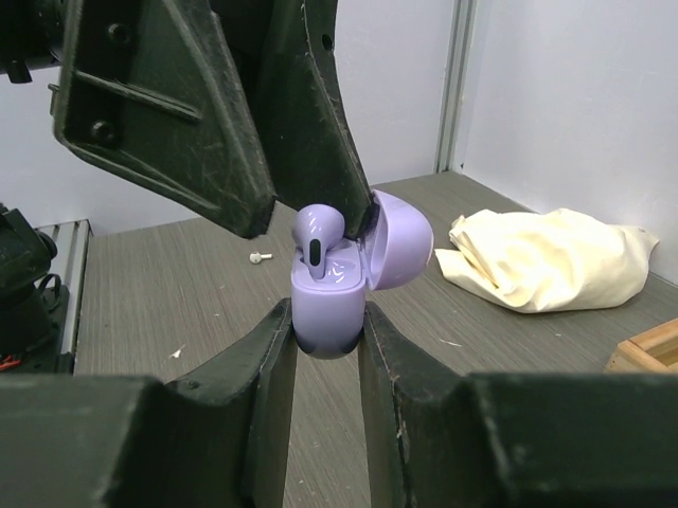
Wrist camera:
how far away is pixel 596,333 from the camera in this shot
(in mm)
455
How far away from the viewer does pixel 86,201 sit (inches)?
27.0
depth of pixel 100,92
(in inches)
4.9
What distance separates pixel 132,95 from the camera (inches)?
4.9
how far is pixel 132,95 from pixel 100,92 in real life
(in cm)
1.1
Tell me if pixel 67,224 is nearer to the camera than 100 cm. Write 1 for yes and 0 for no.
1
